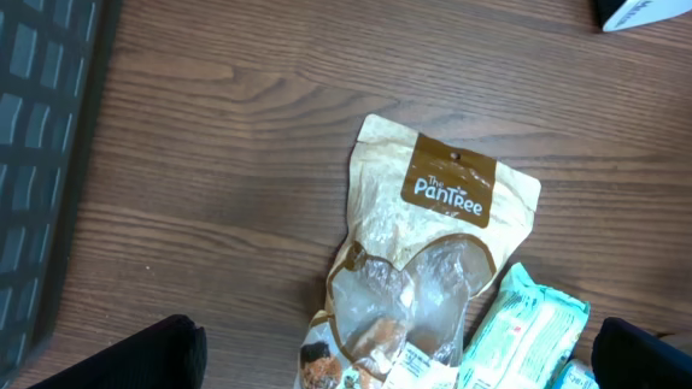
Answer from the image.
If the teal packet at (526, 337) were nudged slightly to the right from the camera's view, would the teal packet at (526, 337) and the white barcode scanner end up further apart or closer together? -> closer together
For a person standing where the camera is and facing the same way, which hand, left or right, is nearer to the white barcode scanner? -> right
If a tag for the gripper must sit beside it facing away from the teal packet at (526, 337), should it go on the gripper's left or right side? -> left
